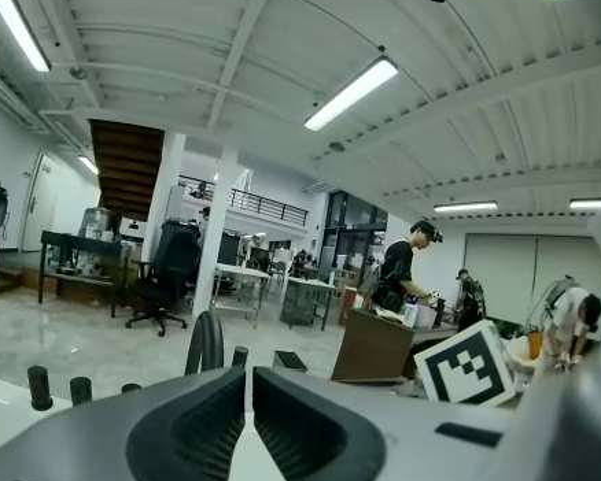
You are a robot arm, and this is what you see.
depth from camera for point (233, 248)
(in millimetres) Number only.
3369

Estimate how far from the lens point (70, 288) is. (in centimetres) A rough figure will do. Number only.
163

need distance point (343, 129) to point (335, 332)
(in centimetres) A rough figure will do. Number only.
318

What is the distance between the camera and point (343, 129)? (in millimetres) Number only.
2872

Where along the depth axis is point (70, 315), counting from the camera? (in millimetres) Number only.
1261

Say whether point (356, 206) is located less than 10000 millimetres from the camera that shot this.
Yes.

